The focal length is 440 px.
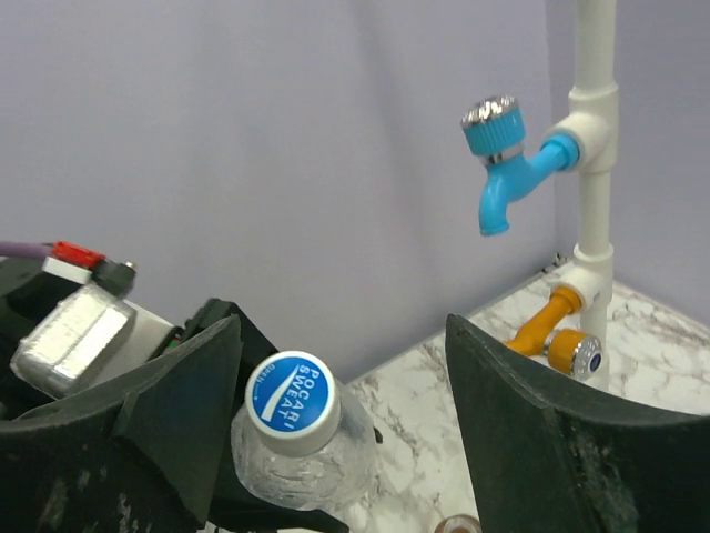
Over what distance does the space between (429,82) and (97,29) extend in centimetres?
41.5

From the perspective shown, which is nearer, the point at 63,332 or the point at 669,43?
the point at 63,332

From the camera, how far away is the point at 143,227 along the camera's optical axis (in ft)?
1.79

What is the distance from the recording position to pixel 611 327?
72.0 centimetres

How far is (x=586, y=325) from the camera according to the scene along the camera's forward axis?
0.43m

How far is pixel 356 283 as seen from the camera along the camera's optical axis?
726mm

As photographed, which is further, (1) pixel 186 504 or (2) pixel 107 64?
(2) pixel 107 64

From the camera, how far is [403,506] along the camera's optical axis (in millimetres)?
586

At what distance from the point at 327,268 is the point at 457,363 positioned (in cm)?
56.6

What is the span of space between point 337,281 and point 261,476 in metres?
0.54

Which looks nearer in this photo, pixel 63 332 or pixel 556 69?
pixel 63 332

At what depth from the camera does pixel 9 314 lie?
218 mm

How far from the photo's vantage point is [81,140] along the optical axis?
47.7cm

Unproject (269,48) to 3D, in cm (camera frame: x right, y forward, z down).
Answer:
(-10.7, 51.6, -26.4)

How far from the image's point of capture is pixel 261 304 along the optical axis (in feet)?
2.19

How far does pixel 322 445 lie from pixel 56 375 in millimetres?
109

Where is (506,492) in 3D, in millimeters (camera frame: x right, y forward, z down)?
(30, 86, 45)

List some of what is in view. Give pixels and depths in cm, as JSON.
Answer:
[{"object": "blue-and-white round screw cap", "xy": [292, 394], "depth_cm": 13.8}]
